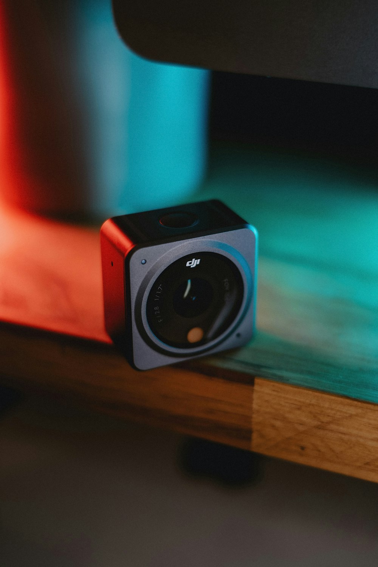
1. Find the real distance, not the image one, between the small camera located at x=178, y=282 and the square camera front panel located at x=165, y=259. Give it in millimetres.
10 millimetres
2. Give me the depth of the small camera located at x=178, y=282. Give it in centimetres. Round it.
It's roughly 24 centimetres from the lens.
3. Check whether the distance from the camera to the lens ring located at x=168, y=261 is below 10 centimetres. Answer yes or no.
no
